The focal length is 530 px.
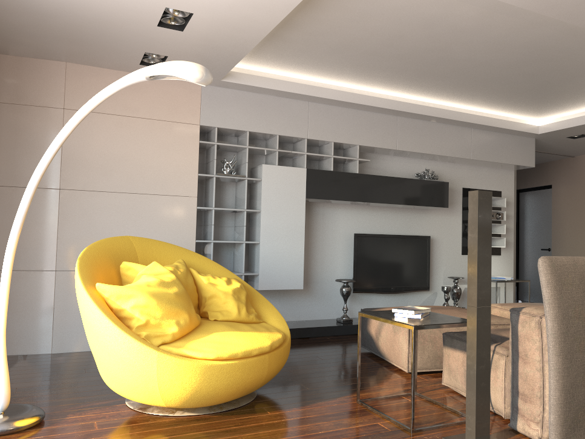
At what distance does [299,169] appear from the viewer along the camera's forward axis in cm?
566

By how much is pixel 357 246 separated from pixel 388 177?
87 cm

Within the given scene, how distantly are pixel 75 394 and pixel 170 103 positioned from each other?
2.76 m

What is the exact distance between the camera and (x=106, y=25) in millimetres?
3971

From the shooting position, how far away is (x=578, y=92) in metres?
5.49

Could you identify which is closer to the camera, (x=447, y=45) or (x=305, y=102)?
(x=447, y=45)

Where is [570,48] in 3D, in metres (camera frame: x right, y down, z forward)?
(2.35, -1.45, 4.28)

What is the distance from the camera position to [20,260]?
15.5 feet

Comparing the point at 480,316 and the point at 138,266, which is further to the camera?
the point at 138,266

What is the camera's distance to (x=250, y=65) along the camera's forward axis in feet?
17.2

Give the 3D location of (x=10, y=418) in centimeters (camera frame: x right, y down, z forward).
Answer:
(-142, 100, 287)

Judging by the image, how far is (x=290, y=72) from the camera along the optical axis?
539cm

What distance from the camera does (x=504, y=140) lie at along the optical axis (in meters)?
6.79

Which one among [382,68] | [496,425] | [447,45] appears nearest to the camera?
[496,425]

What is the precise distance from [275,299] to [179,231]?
1.38 m

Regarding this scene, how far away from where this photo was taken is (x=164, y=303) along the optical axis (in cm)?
308

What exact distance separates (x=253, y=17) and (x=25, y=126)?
2344mm

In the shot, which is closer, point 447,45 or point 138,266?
point 138,266

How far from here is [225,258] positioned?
5.70 meters

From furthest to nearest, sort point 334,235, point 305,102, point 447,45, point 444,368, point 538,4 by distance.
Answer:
point 334,235, point 305,102, point 447,45, point 444,368, point 538,4

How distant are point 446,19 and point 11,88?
11.9 ft

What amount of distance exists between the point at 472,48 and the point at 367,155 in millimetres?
2194

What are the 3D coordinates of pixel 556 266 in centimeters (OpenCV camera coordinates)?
(78, 14, 150)
